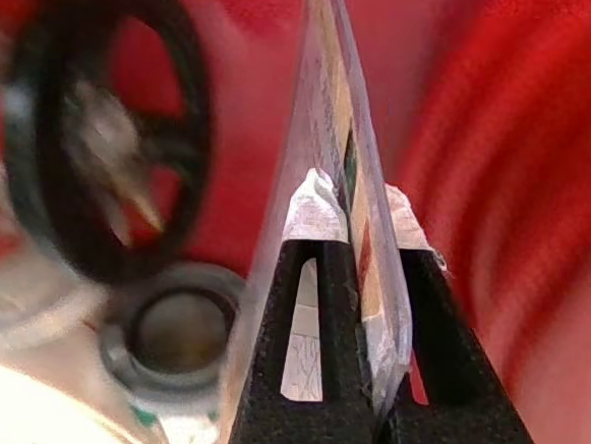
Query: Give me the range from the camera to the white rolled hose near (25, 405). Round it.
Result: Roughly 16 in.
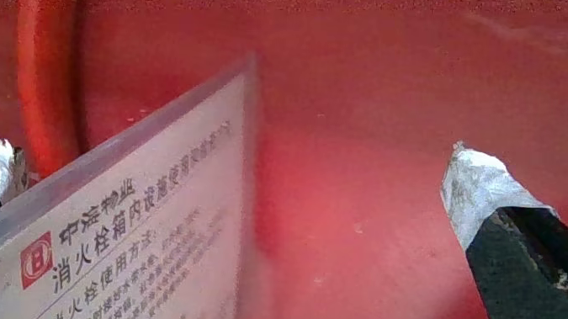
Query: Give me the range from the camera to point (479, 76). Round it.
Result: Roughly 7 in.
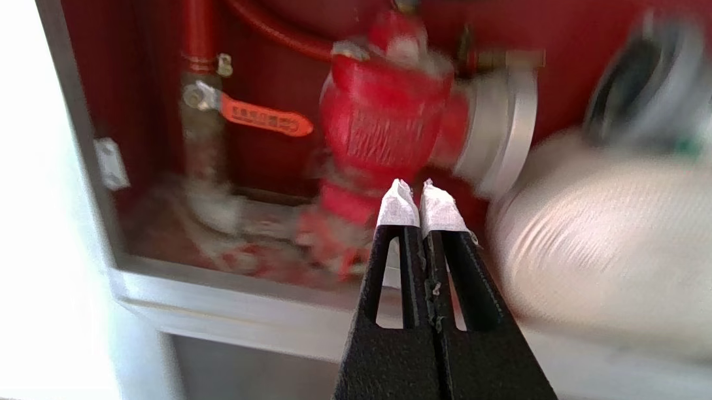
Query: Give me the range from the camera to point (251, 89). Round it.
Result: Roughly 17 in.
